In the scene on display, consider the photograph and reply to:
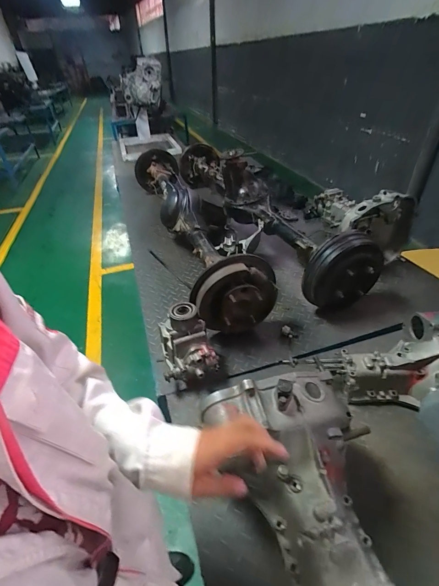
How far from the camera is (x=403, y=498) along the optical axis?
0.642m

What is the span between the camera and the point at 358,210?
1124 mm

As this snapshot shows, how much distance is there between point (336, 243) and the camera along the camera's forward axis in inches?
36.06

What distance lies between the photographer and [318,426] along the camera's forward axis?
19.48 inches

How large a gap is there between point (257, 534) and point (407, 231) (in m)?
1.146

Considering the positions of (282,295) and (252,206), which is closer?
(282,295)

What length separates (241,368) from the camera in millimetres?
881

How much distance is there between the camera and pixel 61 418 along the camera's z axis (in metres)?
0.279

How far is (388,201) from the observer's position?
113.2 cm

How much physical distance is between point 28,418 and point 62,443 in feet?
0.158

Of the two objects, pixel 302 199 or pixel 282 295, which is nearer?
pixel 282 295

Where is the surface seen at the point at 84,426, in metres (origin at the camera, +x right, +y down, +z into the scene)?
(-0.130, 0.128, 0.299)

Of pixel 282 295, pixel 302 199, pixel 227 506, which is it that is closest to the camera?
pixel 227 506

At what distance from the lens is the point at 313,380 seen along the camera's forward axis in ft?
1.809

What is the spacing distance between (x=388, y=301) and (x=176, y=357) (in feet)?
2.470

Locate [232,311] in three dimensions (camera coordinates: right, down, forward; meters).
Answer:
(0.036, 0.052, 0.868)

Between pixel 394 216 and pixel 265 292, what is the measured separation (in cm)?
66.2

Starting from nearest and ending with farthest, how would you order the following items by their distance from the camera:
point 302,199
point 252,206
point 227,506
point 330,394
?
point 330,394 → point 227,506 → point 252,206 → point 302,199

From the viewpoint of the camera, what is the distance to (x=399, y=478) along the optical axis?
668 millimetres

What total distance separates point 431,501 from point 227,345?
23.65 inches

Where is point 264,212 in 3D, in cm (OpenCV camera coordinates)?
(19.3, -34.2, 133.5)

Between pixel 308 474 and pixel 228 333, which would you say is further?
pixel 228 333

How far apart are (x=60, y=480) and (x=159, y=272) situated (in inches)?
41.70
